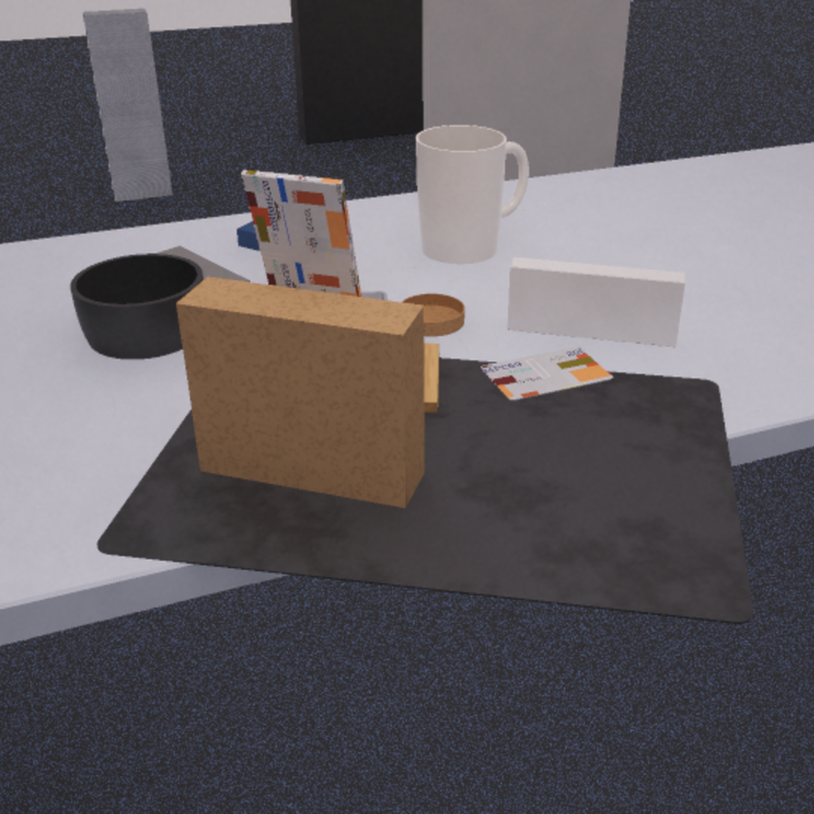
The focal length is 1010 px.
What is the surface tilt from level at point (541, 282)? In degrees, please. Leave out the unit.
90

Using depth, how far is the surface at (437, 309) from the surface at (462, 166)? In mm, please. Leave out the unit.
135

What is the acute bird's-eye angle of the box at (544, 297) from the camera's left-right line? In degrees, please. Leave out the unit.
14

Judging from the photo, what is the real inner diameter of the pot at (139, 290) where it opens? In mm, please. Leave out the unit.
91

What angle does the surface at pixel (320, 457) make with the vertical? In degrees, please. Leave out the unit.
0

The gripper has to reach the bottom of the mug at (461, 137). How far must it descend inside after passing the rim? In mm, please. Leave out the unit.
105

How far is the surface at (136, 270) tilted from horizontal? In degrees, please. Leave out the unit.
88

